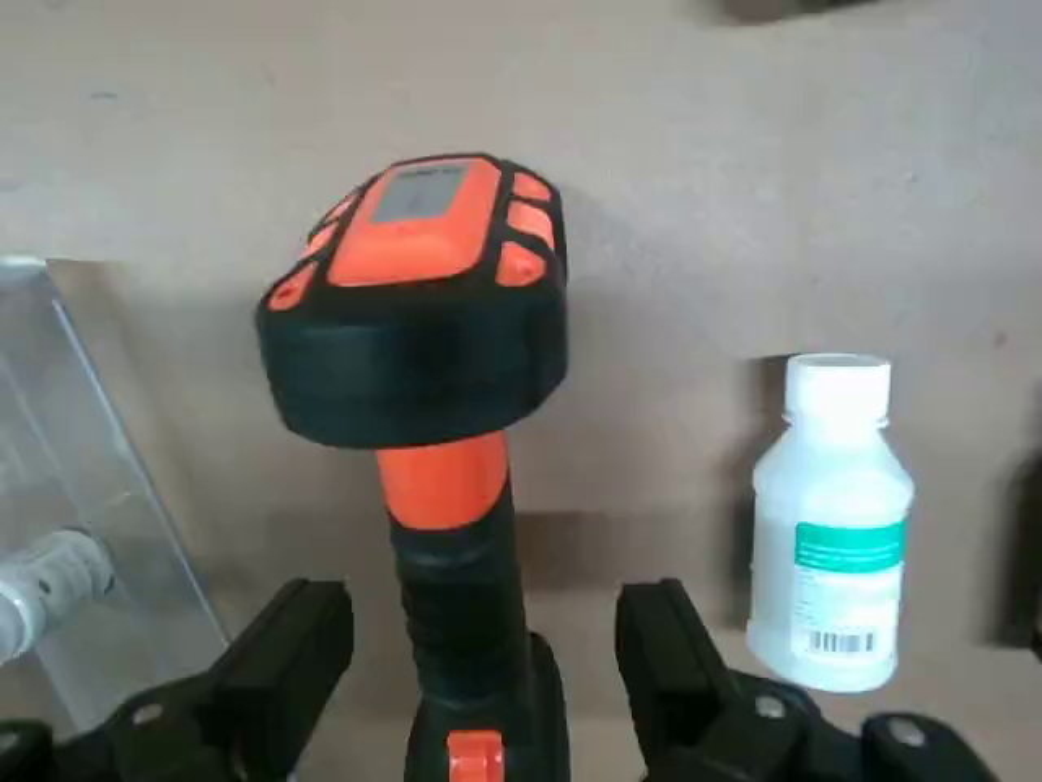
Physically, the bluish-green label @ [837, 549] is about 3.1 cm in length.
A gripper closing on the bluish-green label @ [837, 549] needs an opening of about 1.4 cm.
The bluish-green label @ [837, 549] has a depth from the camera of 18.2 cm.
